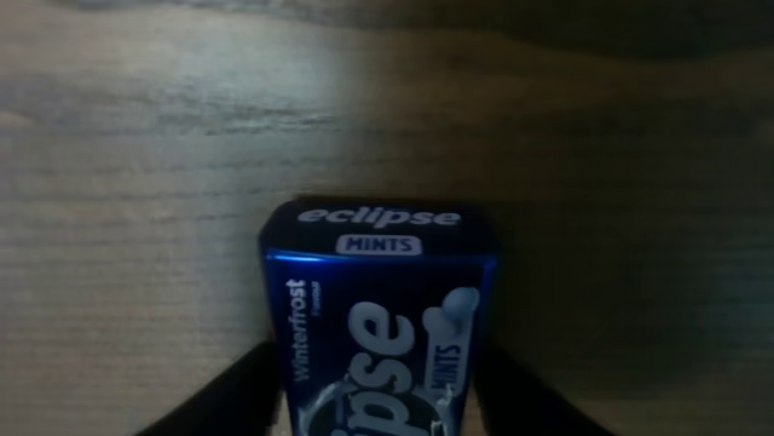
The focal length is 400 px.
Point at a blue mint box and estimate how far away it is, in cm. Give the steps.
Pixel: (381, 316)
Edges: (273, 317), (486, 317)
Apparent size = 486 - 273 = 213 px
Real size ~ 3.6 cm
Distance = focal length * real size / apparent size = 400 * 3.6 / 213 = 6.8 cm
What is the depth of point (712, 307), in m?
0.091
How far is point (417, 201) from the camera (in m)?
0.080
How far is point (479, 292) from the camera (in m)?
0.064
